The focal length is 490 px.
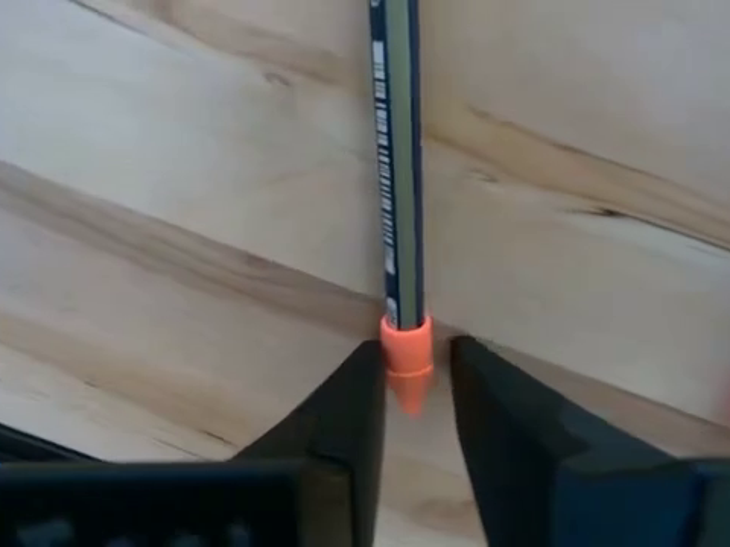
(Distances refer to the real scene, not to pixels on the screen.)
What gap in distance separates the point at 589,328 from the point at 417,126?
0.172 ft

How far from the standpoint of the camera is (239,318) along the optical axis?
106mm

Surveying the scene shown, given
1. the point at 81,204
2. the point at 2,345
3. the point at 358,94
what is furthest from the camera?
the point at 2,345

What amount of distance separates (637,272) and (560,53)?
0.041m

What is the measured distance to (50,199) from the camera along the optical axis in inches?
3.86

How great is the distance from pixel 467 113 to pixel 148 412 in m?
0.105

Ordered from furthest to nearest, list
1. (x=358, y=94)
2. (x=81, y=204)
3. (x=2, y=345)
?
(x=2, y=345), (x=81, y=204), (x=358, y=94)

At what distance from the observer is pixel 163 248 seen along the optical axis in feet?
0.328

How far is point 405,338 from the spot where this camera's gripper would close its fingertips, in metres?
0.016

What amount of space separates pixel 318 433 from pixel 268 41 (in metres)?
0.059

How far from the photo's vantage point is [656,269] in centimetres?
8.6

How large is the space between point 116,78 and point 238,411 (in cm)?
7.7

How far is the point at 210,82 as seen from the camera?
3.22 inches

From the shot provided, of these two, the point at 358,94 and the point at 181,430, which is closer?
the point at 358,94

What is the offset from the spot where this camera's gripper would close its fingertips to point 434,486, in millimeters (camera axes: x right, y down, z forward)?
(4, 35, 16)

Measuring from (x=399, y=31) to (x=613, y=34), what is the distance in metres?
0.031

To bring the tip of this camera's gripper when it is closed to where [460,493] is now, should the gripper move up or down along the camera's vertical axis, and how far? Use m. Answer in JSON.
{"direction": "down", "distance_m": 0.037}

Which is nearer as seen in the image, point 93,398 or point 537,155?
point 537,155

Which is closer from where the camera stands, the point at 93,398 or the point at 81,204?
the point at 81,204

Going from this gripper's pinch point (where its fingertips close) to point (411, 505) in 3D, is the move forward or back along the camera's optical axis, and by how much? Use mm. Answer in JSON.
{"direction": "forward", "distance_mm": 20}

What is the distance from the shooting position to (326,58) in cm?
7.6

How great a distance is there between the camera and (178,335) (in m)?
0.111

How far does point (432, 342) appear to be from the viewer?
10.0 centimetres

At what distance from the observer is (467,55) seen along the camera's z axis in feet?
0.242

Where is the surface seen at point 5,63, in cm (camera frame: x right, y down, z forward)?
(-6.1, -3.6, 8.5)

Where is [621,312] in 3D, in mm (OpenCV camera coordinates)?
(48, 7, 91)

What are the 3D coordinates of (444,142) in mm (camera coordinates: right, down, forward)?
(13, -22, 80)
